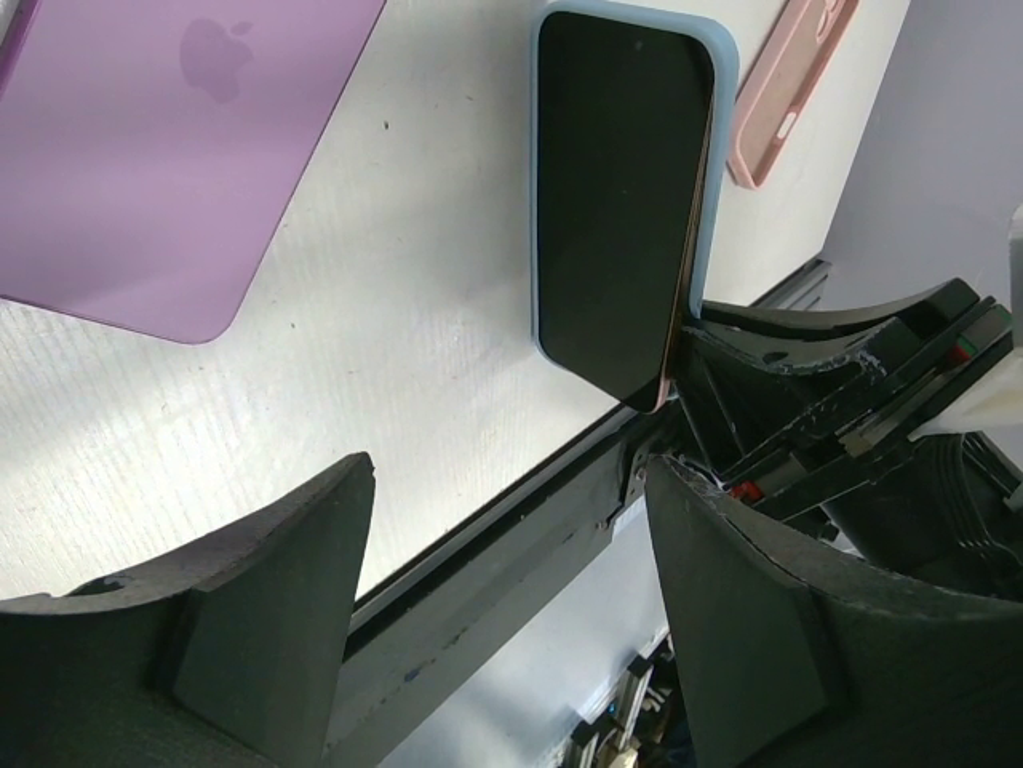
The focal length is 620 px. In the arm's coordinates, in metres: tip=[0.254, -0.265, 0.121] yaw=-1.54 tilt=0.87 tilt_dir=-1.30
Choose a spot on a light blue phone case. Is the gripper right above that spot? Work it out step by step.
Light blue phone case: at (708, 32)
Going straight down, the gripper lands at: (265, 316)
Gap right in the picture ≈ 0.126 m
Gap up in the picture ≈ 0.074 m
Picture right, in the arm's axes = (cos(yaw), sin(yaw)) = (cos(-1.54), sin(-1.54)) = (0.031, -1.000)
Picture up, in the arm's axes = (-sin(yaw), cos(yaw)) = (1.000, 0.031)
Move = gap right * picture right + gap up * picture up = 0.126 * (0.031, -1.000) + 0.074 * (1.000, 0.031) = (0.078, -0.124) m
Target = tip + move = (0.254, -0.265) + (0.078, -0.124) = (0.332, -0.389) m
Distance to move = sqrt(0.078^2 + (-0.124)^2) = 0.146 m
Lined up (within 0.02 m)? 0.146 >= 0.02, so no
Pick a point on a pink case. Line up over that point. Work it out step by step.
Pink case: at (804, 39)
Going straight down, the gripper lands at: (265, 316)
Gap right in the picture ≈ 0.399 m
Gap up in the picture ≈ 0.032 m
Picture right, in the arm's axes = (cos(yaw), sin(yaw)) = (cos(-1.54), sin(-1.54)) = (0.031, -1.000)
Picture up, in the arm's axes = (-sin(yaw), cos(yaw)) = (1.000, 0.031)
Move = gap right * picture right + gap up * picture up = 0.399 * (0.031, -1.000) + 0.032 * (1.000, 0.031) = (0.044, -0.398) m
Target = tip + move = (0.254, -0.265) + (0.044, -0.398) = (0.298, -0.663) m
Distance to move = sqrt(0.044^2 + (-0.398)^2) = 0.400 m
Lined up before moving (within 0.02 m)? 0.400 >= 0.02, so no
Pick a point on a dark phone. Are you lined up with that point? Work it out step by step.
Dark phone: at (624, 88)
Going straight down, the gripper lands at: (265, 316)
Gap right in the picture ≈ 0.124 m
Gap up in the picture ≈ 0.054 m
Picture right, in the arm's axes = (cos(yaw), sin(yaw)) = (cos(-1.54), sin(-1.54)) = (0.031, -1.000)
Picture up, in the arm's axes = (-sin(yaw), cos(yaw)) = (1.000, 0.031)
Move = gap right * picture right + gap up * picture up = 0.124 * (0.031, -1.000) + 0.054 * (1.000, 0.031) = (0.058, -0.122) m
Target = tip + move = (0.254, -0.265) + (0.058, -0.122) = (0.312, -0.387) m
Distance to move = sqrt(0.058^2 + (-0.122)^2) = 0.135 m
Lined up (within 0.02 m)? 0.135 >= 0.02, so no
